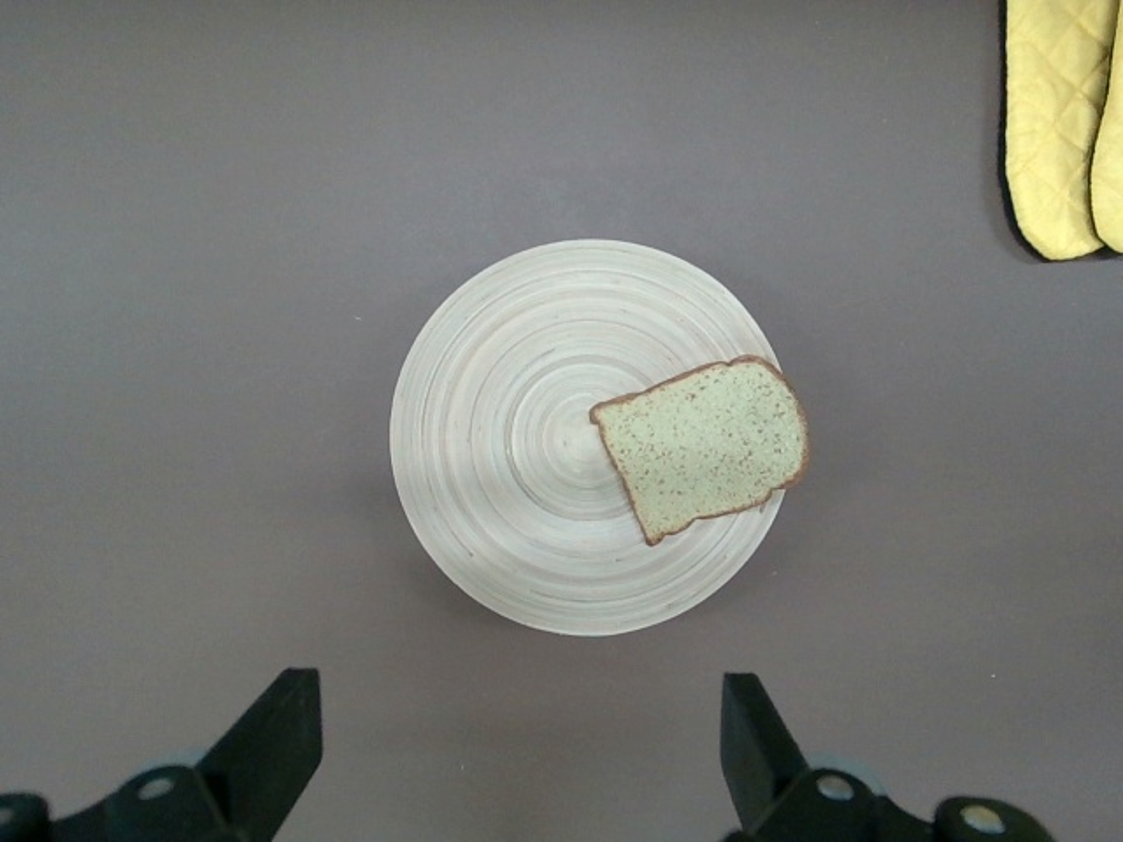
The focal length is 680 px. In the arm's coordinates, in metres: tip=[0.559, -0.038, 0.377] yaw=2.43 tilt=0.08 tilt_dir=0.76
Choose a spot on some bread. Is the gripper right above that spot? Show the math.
Bread: at (704, 446)
Where the gripper would land: (557, 429)
Offset right in the image ≈ 0.108 m
Offset up in the image ≈ -0.009 m
Image right, in the arm's axes = (cos(yaw), sin(yaw)) = (cos(2.43), sin(2.43)) = (-0.757, 0.653)
Image up, in the arm's axes = (-sin(yaw), cos(yaw)) = (-0.653, -0.757)
Move = offset right · image right + offset up · image up = 0.108 · (-0.757, 0.653) + (-0.009) · (-0.653, -0.757) = (-0.076, 0.077) m
Goal = tip + move = (0.559, -0.038) + (-0.076, 0.077) = (0.483, 0.039) m
Distance to move = √((-0.076)² + 0.077²) = 0.108 m
Lined up (within 0.02 m)? 0.108 ≥ 0.02, so no
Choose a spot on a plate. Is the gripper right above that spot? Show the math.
Plate: at (513, 495)
Where the gripper would land: (557, 429)
Offset right in the image ≈ -0.036 m
Offset up in the image ≈ -0.051 m
Image right, in the arm's axes = (cos(yaw), sin(yaw)) = (cos(2.43), sin(2.43)) = (-0.757, 0.653)
Image up, in the arm's axes = (-sin(yaw), cos(yaw)) = (-0.653, -0.757)
Move = offset right · image right + offset up · image up = -0.036 · (-0.757, 0.653) + (-0.051) · (-0.653, -0.757) = (0.061, 0.015) m
Goal = tip + move = (0.559, -0.038) + (0.061, 0.015) = (0.620, -0.023) m
Distance to move = √(0.061² + 0.015²) = 0.063 m
Lined up (within 0.02 m)? 0.063 ≥ 0.02, so no
